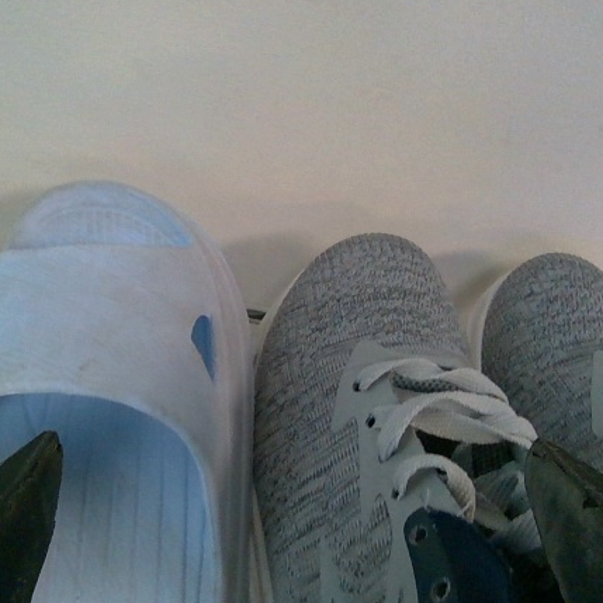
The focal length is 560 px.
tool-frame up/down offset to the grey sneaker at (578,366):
4.8 cm down
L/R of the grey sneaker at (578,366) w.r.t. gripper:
Right
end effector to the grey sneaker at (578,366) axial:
9.8 cm
